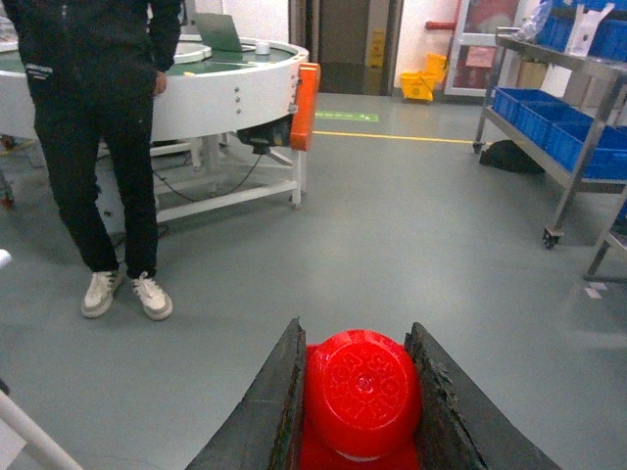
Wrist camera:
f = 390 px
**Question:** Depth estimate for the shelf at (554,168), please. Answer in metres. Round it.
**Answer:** That's 2.10 m.

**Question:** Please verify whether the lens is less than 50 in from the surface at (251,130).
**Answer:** nope

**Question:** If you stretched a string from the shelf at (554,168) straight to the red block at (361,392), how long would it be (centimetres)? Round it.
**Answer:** roughly 243 cm

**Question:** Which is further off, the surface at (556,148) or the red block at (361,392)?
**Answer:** The surface at (556,148) is further.

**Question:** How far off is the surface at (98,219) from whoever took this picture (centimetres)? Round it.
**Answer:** Roughly 151 cm.

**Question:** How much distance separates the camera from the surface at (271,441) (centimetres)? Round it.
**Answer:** Depth: 6 cm.

